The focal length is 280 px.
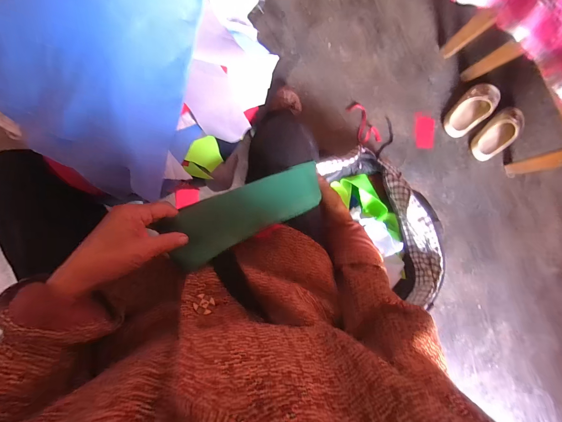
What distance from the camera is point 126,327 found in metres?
0.359

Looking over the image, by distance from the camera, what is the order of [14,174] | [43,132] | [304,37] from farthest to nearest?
[304,37] > [14,174] > [43,132]

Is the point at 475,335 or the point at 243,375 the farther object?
the point at 475,335

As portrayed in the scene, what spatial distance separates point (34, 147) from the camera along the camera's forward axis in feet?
0.977

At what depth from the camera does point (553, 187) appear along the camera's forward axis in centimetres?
96.7

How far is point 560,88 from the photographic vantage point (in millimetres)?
599

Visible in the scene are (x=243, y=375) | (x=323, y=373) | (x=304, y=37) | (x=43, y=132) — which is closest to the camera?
(x=243, y=375)

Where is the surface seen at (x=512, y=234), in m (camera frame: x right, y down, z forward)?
(0.774, 0.080, 0.943)

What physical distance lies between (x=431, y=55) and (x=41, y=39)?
1027mm

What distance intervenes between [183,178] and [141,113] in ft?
0.295

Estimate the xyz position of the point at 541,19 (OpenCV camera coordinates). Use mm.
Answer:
(551, -404, 596)

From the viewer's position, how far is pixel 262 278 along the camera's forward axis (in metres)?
0.352

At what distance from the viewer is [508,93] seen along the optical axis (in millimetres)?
992

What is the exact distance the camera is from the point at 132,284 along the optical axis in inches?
14.75

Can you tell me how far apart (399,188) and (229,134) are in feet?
1.589

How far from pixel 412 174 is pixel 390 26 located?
19.02 inches

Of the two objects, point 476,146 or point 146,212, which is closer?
point 146,212

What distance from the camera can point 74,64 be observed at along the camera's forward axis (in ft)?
0.862

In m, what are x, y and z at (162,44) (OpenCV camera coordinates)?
(-0.116, -0.162, 0.276)

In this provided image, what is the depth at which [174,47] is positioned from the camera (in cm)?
28.1

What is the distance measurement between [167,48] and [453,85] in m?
0.975

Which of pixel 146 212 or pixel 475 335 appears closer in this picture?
pixel 146 212

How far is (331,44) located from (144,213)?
82.8cm
